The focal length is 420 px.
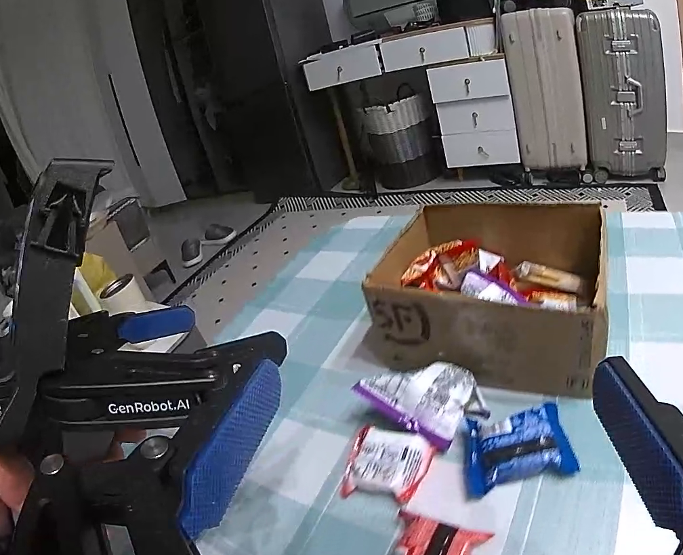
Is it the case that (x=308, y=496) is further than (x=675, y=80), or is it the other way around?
(x=675, y=80)

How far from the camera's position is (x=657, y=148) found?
123.9 cm

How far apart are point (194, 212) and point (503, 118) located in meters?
2.071

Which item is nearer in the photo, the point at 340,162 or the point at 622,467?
the point at 622,467

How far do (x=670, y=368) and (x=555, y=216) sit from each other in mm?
182

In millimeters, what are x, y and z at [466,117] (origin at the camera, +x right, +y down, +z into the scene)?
(514, -683, 1623)

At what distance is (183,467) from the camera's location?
73 mm

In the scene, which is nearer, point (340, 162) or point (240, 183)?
point (340, 162)

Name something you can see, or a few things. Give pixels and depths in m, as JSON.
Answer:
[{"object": "blue foil packet", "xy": [520, 448], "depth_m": 0.243}, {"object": "red-edged white packet", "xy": [387, 463], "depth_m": 0.276}, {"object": "cardboard box", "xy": [485, 336], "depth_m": 0.293}, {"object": "purple-edged silver packet", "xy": [417, 398], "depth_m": 0.291}]

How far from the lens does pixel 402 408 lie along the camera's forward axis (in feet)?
0.972

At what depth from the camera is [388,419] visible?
342mm

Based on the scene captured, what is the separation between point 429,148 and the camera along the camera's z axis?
1.901m

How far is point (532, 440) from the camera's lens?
9.62 inches

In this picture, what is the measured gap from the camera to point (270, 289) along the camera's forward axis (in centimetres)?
60.2

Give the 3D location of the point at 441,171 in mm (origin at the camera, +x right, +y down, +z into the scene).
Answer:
(482, -523, 1957)

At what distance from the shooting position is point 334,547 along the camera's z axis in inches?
9.99

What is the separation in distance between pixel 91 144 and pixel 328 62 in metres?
2.127

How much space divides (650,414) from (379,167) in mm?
2058
